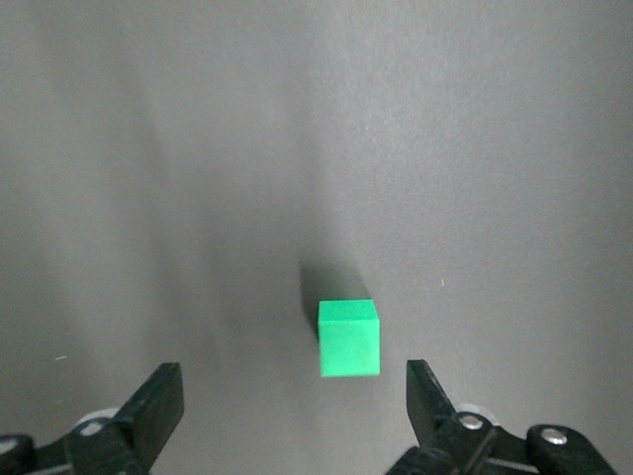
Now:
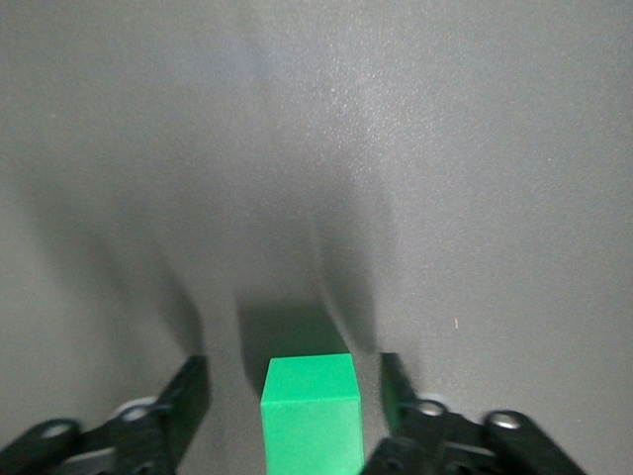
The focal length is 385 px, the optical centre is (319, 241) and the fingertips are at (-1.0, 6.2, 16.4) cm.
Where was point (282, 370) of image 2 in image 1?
[328, 306]
